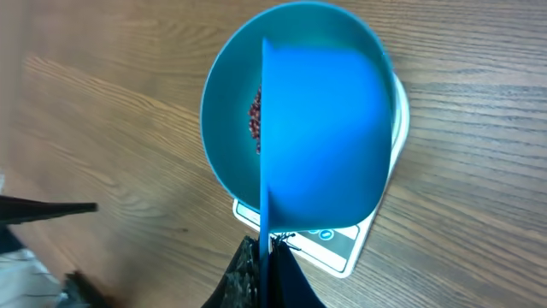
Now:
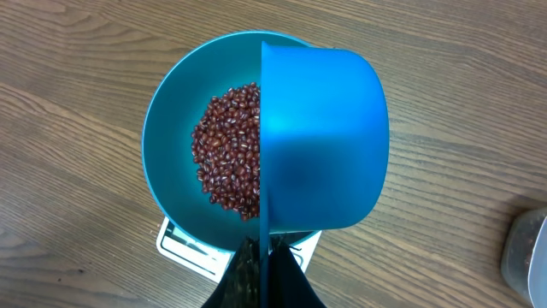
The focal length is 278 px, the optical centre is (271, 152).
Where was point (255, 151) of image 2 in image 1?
hidden
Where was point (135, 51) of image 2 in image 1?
[207, 46]
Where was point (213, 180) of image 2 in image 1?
hidden
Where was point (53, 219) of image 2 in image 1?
[165, 190]
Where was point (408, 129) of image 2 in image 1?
[491, 79]
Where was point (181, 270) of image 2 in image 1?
[255, 233]
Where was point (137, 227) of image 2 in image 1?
[220, 196]
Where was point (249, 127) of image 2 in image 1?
hidden
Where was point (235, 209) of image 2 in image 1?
hidden
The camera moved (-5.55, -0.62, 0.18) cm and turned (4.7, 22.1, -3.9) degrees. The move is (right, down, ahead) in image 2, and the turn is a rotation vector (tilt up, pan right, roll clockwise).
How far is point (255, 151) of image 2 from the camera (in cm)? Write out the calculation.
Match in image 1: hidden, so can't triangulate
Estimated depth ~ 24.6 cm
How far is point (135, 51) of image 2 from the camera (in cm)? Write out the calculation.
Match in image 1: (207, 46)
Lens distortion: small
Corrected for the turn = (207, 46) rotated by (-4.7, -22.1, 3.9) degrees = (89, 47)
Shift in x = 89 - 135 = -46 px
Pixels from centre = 89 - 271 = -182 px
Depth = (focal length * move right - pixels from centre * move ahead) / shift = (278 * (-5.55) - (-182) * 0.18) / (-46) = (-1542.9 - (-32.76)) / (-46) = -1510.14 / (-46) = 32.8 cm
